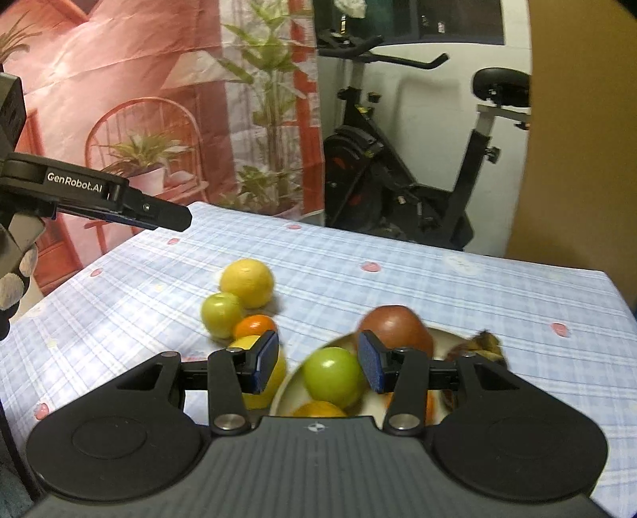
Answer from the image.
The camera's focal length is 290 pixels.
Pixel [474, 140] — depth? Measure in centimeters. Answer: 75.0 cm.
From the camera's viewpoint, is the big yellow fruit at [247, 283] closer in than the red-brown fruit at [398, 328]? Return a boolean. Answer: False
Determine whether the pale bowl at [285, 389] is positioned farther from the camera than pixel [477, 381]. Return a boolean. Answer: True
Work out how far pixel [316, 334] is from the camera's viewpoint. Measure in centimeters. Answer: 29.5 cm.
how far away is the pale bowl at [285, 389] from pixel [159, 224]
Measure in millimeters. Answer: 152 mm.
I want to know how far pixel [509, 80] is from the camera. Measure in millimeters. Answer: 509 mm.
